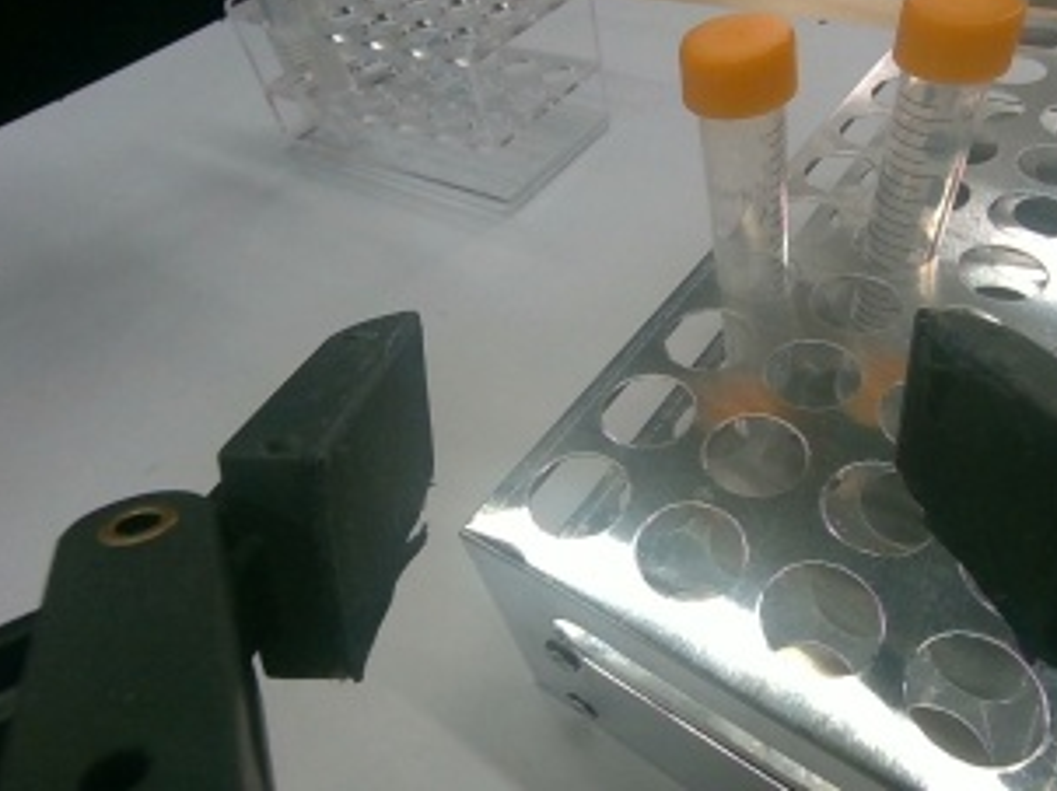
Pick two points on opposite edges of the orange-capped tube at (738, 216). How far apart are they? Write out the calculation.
Real size ≈ 6.7 cm
Opposite edges: (738, 15), (738, 365)
Size in the image = 365 − 15 = 350 px
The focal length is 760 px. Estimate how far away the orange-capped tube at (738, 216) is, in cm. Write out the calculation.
Distance = focal length × real size / size in the image = 760 × 6.7 / 350 = 14.5 cm
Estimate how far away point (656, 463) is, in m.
0.144
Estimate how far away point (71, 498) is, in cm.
25.1
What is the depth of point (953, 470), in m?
0.091
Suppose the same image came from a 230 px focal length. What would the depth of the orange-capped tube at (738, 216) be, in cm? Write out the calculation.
Distance = focal length × real size / size in the image = 230 × 6.7 / 350 = 4.4 cm
